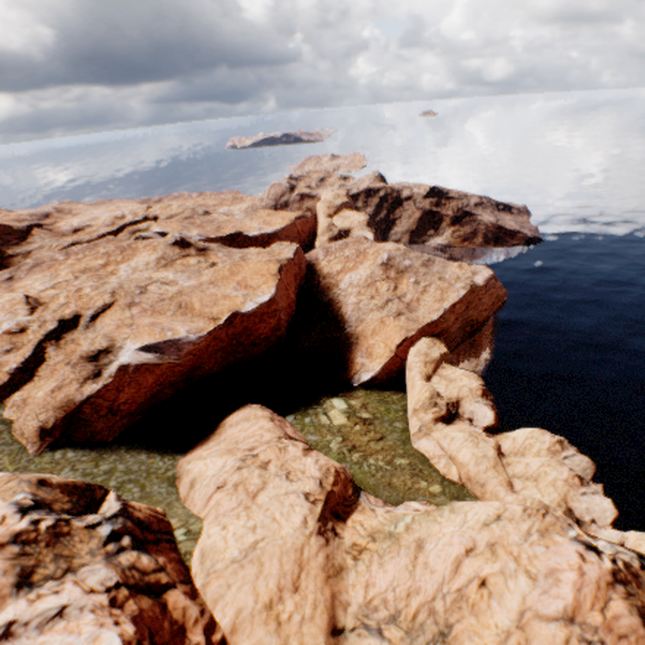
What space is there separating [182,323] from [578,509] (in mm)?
35167

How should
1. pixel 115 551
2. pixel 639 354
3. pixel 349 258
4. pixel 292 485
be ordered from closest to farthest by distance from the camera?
pixel 115 551 → pixel 292 485 → pixel 639 354 → pixel 349 258

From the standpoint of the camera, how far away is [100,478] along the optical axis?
31697 millimetres

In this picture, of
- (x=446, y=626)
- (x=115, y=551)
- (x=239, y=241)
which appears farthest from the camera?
(x=239, y=241)

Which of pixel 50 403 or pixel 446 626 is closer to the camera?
pixel 446 626

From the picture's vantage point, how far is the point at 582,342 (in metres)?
52.5

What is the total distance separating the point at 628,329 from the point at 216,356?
47.9m

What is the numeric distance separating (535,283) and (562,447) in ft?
125

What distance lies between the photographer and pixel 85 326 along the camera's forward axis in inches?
1751

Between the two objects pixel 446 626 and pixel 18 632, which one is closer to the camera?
pixel 18 632

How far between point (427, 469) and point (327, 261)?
3943 centimetres

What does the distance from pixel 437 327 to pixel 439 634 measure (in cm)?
3365

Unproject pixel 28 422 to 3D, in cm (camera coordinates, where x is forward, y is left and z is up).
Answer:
(3494, 2069, -734)

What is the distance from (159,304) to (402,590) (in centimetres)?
3556

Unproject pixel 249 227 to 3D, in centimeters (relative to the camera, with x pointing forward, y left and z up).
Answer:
(7956, 1133, 1490)

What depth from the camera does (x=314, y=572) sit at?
2286 cm

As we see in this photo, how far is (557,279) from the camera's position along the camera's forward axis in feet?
226

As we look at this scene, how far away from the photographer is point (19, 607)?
18120 millimetres

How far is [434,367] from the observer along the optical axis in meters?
44.1

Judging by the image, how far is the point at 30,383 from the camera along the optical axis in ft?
129

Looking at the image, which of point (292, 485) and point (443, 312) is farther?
point (443, 312)

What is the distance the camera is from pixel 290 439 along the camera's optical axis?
3401 centimetres

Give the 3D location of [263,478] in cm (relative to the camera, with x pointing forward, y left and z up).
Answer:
(2869, 359, -976)
